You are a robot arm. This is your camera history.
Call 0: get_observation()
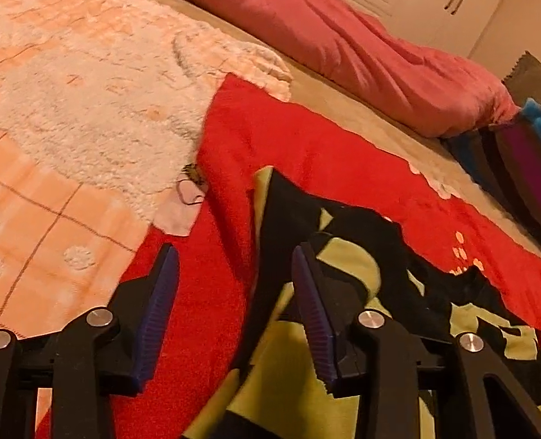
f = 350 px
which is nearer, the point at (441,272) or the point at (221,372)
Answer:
The point at (221,372).
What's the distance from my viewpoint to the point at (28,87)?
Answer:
231mm.
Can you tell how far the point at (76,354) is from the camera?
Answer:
63mm.
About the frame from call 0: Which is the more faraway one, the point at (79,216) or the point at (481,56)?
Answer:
The point at (481,56).
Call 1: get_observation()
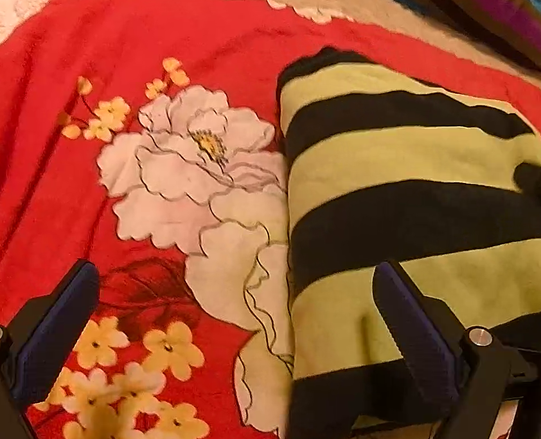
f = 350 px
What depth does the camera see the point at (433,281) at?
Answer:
138mm.
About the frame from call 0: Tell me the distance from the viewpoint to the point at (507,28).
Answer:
1963mm.
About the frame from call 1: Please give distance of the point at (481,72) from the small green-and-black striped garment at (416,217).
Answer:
473mm.
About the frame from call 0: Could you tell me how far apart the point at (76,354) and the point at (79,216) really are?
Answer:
149mm.
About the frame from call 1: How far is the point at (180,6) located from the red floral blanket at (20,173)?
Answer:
279mm.
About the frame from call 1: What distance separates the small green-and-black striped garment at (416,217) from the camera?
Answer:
153mm.
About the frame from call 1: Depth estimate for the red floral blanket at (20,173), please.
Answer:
180mm.
